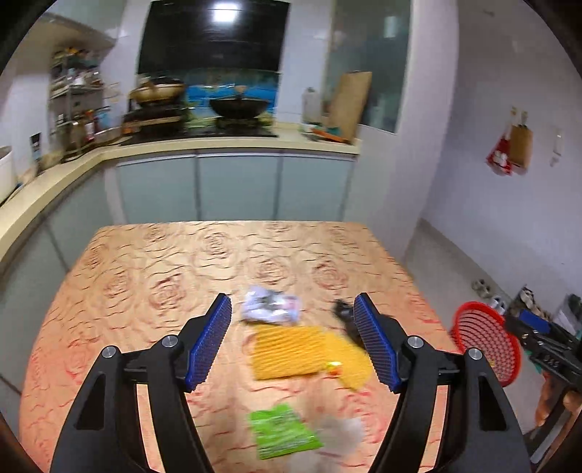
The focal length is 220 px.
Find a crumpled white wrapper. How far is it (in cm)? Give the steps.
Location: (271, 306)
Edge pixels: (243, 302), (300, 308)
Apparent span = sqrt((300 - 243)^2 + (308 - 302)^2) = 57 px
Real span ≈ 7.2 cm
Distance = focal length * real span / apparent span = 220 * 7.2 / 57 = 27.8 cm
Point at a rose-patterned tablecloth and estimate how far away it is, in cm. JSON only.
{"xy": [146, 277], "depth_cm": 30.6}
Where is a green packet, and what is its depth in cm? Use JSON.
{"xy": [280, 431], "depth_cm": 14.6}
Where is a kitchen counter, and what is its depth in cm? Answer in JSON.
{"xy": [233, 144], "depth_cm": 83.0}
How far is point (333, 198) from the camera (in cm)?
114.2
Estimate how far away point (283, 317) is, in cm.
25.6
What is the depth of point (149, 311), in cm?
25.6
